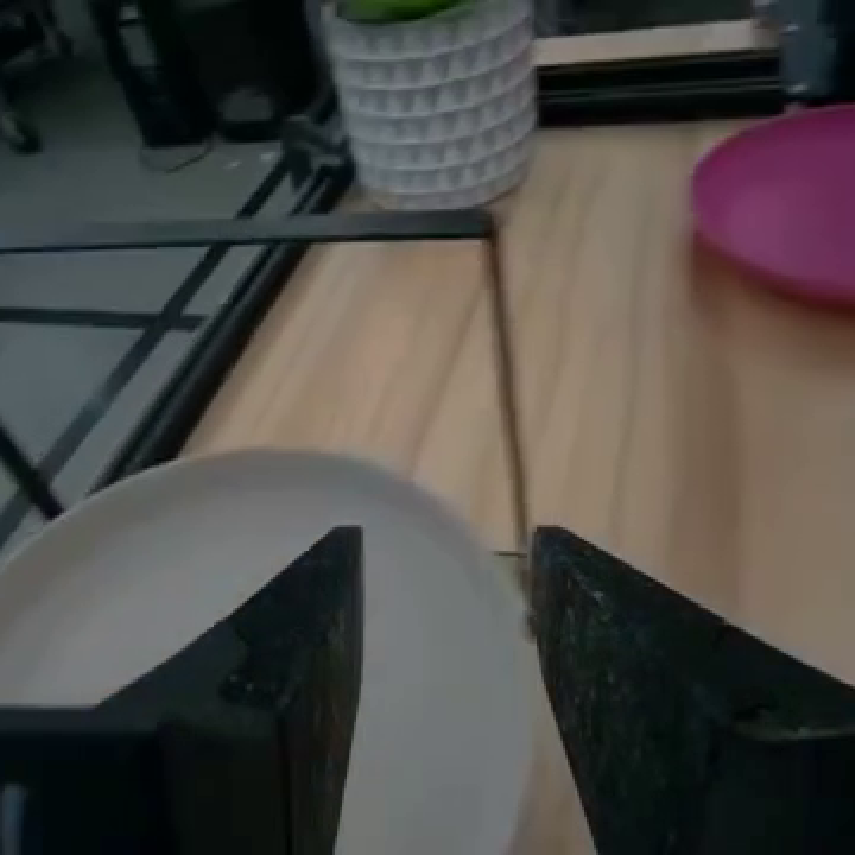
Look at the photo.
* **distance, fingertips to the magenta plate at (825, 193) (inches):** 17.5
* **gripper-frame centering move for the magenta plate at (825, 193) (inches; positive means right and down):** [9.6, -1.4]
